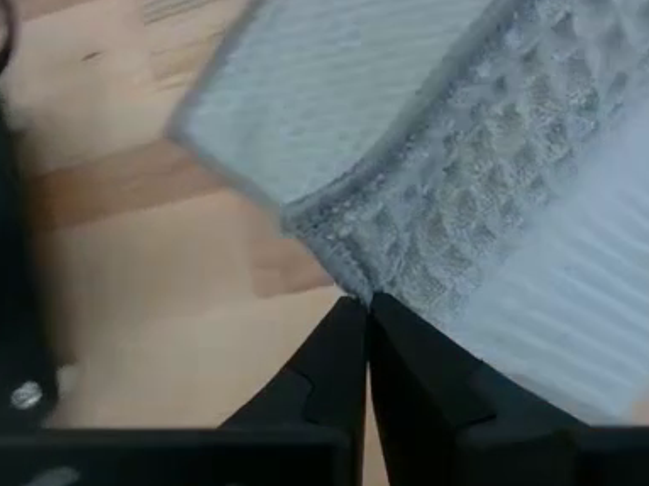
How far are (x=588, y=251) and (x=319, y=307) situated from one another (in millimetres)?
97

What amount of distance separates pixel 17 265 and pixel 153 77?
0.087 meters

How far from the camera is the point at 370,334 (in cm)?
9.1

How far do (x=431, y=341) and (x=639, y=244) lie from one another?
0.145 metres

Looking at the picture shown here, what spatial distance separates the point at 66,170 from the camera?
0.216 metres

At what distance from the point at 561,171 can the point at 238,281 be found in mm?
122

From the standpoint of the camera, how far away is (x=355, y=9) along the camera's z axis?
0.203 m

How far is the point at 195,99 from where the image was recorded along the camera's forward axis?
21.0 cm

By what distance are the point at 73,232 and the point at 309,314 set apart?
0.327 feet

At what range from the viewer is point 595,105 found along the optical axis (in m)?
0.186

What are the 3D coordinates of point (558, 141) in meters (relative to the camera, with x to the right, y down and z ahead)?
(0.078, -0.034, 0.185)

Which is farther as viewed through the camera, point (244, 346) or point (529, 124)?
point (244, 346)

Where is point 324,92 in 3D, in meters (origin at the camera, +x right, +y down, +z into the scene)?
(0.000, -0.057, 0.205)

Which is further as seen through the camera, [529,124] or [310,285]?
[310,285]

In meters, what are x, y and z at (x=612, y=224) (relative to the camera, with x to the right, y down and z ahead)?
(0.100, -0.007, 0.192)

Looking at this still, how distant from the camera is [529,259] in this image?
190mm

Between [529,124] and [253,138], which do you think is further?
[253,138]

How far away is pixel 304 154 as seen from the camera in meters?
0.205

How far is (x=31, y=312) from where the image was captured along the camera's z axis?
0.195 m

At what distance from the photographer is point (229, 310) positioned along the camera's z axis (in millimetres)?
210

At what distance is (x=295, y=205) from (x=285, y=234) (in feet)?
0.038
